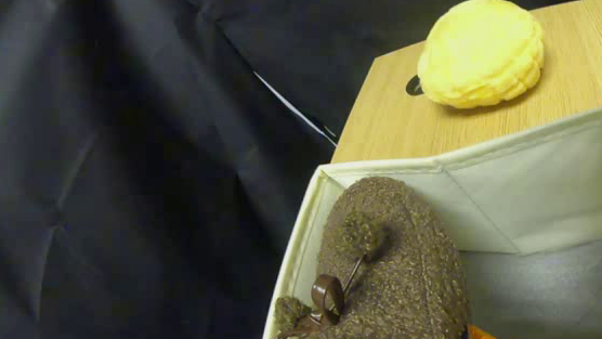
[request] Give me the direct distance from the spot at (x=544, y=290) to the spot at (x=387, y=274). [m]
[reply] The distance is about 0.170 m.
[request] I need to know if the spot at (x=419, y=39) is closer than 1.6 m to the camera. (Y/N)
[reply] Y
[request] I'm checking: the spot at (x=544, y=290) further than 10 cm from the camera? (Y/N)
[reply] Y
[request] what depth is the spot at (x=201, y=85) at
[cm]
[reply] I'd estimate 78.2 cm.
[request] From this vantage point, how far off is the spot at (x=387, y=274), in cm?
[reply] 13.2 cm or so.
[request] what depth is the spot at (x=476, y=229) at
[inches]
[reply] Approximately 8.7 in.
